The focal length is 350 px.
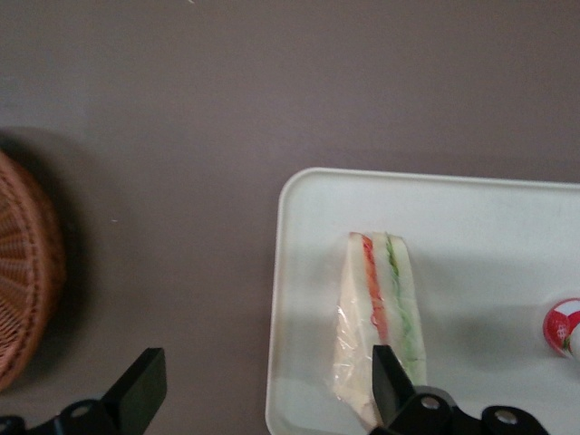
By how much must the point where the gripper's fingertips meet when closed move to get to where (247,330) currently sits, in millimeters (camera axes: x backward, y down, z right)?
(-174, 51, -31)

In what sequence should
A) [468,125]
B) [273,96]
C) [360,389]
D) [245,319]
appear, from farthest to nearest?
1. [245,319]
2. [273,96]
3. [468,125]
4. [360,389]

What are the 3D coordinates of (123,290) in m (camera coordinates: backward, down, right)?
(-0.355, 0.069, -0.171)

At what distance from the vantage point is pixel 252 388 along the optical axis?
0.341 meters

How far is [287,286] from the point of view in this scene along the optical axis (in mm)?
323

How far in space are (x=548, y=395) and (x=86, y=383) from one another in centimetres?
44.2

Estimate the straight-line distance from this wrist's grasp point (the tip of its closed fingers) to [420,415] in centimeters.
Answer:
8.2

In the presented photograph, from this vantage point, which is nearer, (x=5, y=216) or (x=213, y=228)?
(x=213, y=228)

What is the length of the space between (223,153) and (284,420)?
0.260m

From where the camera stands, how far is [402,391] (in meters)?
0.112

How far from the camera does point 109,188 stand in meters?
0.349

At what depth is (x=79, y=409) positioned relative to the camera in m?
0.101

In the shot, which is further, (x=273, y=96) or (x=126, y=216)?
(x=126, y=216)

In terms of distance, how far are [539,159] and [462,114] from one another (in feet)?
0.233

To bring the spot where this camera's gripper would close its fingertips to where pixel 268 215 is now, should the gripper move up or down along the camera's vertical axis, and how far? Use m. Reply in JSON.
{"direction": "up", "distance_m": 0.059}

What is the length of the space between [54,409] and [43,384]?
29 millimetres

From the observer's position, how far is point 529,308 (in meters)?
0.292

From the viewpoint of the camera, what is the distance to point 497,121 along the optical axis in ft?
0.942

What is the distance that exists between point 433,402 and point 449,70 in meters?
0.276

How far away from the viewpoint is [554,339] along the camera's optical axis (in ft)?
0.903

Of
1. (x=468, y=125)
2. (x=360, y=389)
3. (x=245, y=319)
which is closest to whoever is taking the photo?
(x=360, y=389)

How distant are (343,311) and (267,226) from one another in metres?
0.104

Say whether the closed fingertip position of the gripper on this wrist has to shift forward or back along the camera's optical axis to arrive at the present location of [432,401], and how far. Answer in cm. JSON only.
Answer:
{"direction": "back", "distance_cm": 6.3}

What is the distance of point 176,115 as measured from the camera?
0.333 metres

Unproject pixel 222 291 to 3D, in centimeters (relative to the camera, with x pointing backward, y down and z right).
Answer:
(-33.8, 6.6, -6.8)

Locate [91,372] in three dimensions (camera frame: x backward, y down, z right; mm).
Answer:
(-369, 159, -212)
